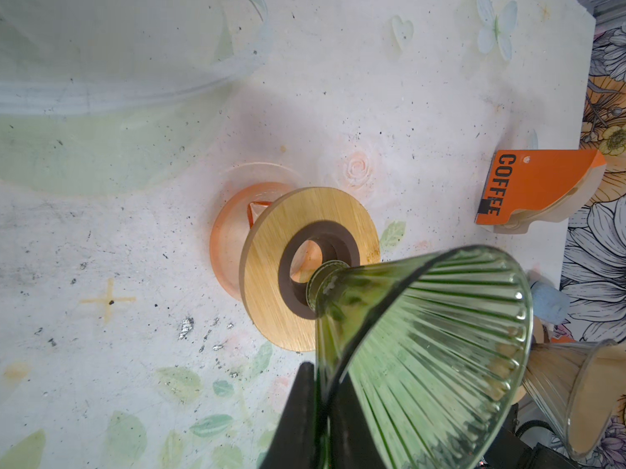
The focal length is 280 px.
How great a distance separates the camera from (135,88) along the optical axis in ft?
0.669

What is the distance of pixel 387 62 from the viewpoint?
11.85 inches

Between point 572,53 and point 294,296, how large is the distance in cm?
68.9

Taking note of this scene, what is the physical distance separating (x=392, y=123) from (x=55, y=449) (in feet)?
1.308

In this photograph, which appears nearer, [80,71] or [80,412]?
[80,71]

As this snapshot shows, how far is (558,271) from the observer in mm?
584

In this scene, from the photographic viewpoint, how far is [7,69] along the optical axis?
0.174 metres

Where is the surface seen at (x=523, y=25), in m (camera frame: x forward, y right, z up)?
(0.409, 0.330, 0.306)

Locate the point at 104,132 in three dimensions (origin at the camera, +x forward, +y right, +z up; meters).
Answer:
(0.200, -0.146, 0.068)

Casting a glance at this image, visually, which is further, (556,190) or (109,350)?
(556,190)

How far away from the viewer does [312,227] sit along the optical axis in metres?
0.173

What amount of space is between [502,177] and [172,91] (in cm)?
43.0

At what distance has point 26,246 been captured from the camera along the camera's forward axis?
0.192 meters

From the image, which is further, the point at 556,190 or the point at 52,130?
the point at 556,190

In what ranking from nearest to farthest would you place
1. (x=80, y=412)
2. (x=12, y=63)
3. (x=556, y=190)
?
1. (x=12, y=63)
2. (x=80, y=412)
3. (x=556, y=190)

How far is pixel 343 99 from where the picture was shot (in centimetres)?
28.3

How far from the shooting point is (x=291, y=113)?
0.260 meters

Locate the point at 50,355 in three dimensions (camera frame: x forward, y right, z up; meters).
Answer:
(0.208, -0.183, -0.079)

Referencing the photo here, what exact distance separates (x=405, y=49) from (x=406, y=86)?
0.039 m

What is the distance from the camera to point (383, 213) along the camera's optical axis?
330 mm

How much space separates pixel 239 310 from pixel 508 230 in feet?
1.324

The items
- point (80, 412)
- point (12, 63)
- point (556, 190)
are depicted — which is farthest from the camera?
point (556, 190)
